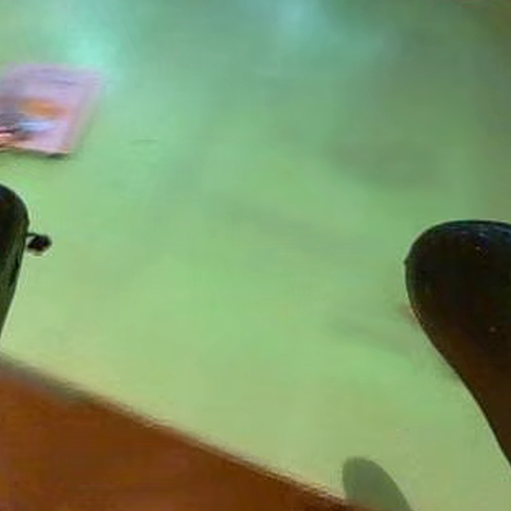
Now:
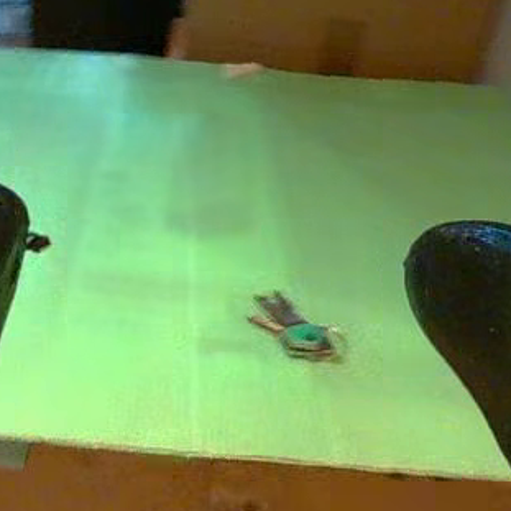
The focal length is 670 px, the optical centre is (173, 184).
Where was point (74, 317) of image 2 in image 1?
[177, 246]
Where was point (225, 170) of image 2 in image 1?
[416, 106]
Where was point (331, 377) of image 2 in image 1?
hidden
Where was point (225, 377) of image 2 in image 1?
[350, 376]
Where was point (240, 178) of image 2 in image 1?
[433, 120]
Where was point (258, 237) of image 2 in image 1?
[439, 200]
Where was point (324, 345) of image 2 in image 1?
hidden
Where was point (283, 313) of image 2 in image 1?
hidden
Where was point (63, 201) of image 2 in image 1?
[205, 101]
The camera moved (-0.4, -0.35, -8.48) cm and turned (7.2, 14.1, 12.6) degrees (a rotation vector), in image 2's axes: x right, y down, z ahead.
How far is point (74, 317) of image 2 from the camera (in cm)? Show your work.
In image 1: (177, 246)
Lens distortion: small
Corrected for the turn = (177, 246) rotated by (-7.2, -14.1, -12.6) degrees = (32, 351)
Shift in x = 32 − 74 = -42 px
Pixels from centre = 32 − 173 = -141 px
Depth = (focal length × move right − pixels from centre × move ahead) ÷ shift = (670 × (-0.4) − (-141) × (-8.48)) ÷ (-42) = (-268 − 1195.68) ÷ (-42) = -1463.68 ÷ (-42) = 34.8 cm
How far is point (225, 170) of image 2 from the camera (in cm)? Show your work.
In image 1: (416, 106)
Lens distortion: small
Corrected for the turn = (416, 106) rotated by (-7.2, -14.1, -12.6) degrees = (229, 162)
Shift in y = 162 − 170 = -8 px, too small to triangulate
Depth by eye ≈ 50.2 cm
